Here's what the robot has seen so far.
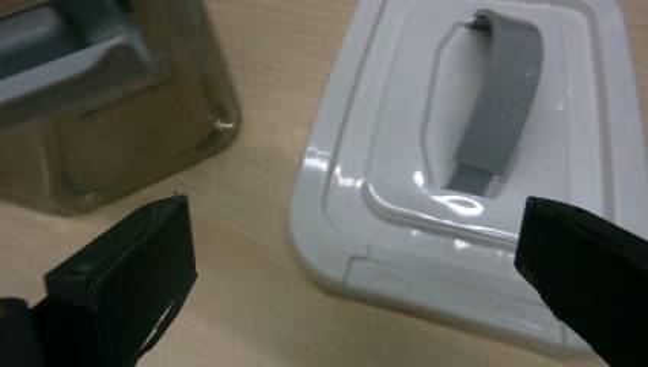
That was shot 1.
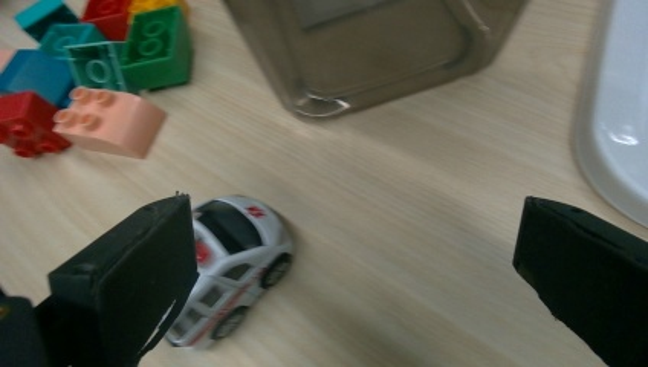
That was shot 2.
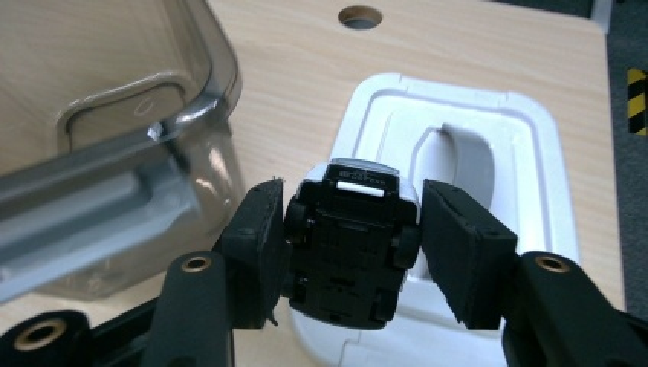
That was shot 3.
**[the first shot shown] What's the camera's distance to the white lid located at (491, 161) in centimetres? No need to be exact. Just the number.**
16

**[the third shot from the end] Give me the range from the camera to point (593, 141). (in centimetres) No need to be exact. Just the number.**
18

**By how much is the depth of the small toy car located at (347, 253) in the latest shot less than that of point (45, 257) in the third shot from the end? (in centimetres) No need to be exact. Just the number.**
9

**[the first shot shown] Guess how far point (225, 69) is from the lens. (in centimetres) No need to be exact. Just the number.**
23

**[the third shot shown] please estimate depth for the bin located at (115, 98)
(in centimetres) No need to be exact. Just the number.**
31

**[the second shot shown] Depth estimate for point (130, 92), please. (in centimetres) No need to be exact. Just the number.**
21

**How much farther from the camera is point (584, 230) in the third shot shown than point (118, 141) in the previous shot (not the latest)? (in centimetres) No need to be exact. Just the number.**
5

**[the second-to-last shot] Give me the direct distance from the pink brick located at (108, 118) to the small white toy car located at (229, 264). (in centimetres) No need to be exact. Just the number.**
12

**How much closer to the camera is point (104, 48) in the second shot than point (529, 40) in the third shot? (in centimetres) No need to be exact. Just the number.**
15

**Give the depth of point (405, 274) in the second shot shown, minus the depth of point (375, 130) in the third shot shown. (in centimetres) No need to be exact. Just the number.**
-13

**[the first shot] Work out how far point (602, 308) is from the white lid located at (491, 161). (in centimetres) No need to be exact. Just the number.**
10

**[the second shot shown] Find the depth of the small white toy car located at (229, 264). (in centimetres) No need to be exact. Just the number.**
12

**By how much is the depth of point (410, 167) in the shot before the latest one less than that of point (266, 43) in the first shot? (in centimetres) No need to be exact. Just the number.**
8

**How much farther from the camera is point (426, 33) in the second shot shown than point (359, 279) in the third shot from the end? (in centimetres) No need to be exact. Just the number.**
4

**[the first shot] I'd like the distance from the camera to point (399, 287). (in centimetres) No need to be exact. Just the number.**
15

